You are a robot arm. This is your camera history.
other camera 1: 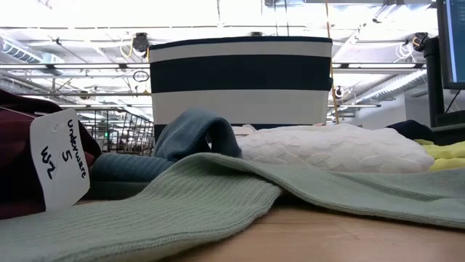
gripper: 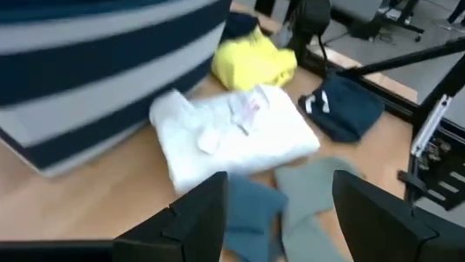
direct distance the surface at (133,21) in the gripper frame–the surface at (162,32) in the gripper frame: 5cm.
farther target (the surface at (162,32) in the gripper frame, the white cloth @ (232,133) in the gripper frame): The white cloth @ (232,133) in the gripper frame.
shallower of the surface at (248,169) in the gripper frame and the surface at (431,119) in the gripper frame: The surface at (248,169) in the gripper frame.
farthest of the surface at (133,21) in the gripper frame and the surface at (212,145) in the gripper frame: The surface at (212,145) in the gripper frame.
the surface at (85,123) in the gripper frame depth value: 37cm.
